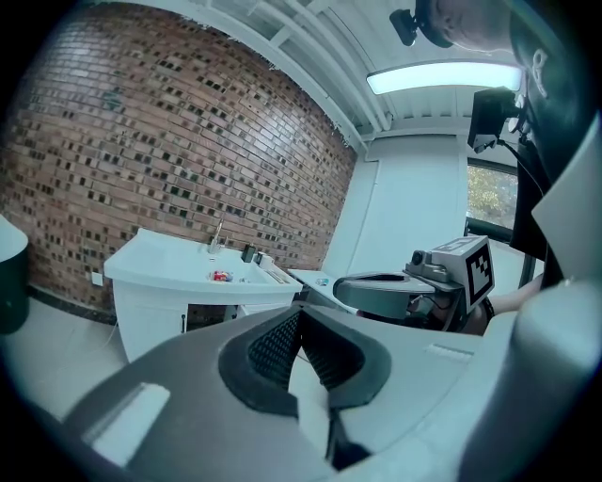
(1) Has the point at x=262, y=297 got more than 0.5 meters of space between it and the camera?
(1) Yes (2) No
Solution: 1
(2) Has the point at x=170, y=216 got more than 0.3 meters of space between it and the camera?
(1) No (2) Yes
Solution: 2
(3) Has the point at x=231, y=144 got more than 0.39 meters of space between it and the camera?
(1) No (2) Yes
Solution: 2
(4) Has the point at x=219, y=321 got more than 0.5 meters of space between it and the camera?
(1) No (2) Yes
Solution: 2
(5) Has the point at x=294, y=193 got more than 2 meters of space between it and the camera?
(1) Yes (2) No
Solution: 2
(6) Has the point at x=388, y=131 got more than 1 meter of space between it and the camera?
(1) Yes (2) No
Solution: 1
